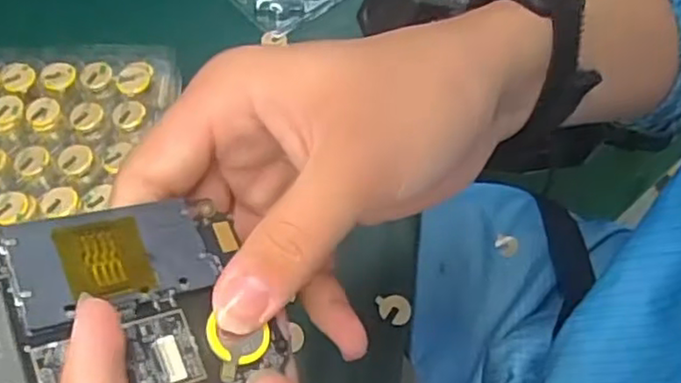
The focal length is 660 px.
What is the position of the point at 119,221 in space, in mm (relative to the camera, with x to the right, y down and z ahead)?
(-69, 9, 201)

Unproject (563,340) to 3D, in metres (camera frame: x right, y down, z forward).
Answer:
(0.117, 0.079, 0.356)

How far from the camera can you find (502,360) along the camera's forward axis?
0.449m

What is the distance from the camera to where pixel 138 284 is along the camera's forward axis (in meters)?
0.195

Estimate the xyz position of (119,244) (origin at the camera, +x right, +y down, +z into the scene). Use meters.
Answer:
(-0.068, 0.016, 0.198)

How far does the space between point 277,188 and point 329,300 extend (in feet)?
0.151

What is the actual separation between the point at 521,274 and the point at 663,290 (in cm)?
23.0

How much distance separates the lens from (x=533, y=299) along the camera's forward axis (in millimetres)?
523

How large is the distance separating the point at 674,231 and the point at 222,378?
0.230 meters

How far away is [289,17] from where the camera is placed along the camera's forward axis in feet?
1.571

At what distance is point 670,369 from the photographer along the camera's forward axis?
0.959ft

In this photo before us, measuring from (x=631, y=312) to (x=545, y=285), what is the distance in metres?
0.202

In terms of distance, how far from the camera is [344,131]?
0.211m

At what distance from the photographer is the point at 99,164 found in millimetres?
369

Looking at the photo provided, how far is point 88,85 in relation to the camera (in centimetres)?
40.2

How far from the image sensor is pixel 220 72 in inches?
8.57
